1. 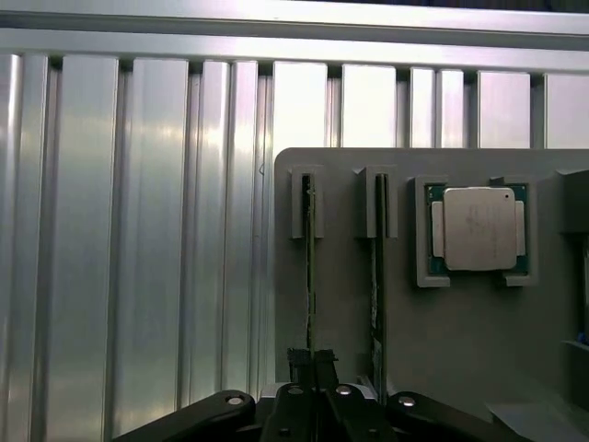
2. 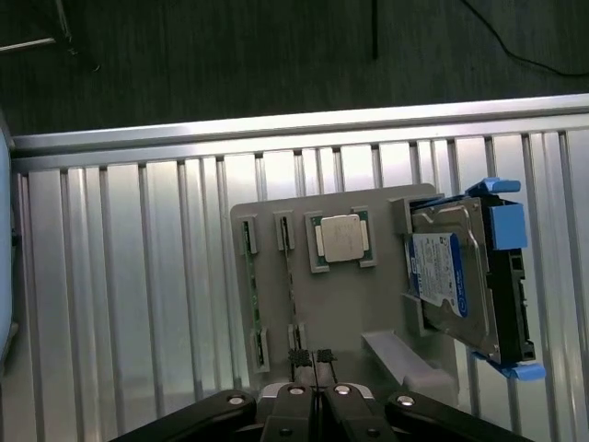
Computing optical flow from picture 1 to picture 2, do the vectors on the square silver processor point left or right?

left

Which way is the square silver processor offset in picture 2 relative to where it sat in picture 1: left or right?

left

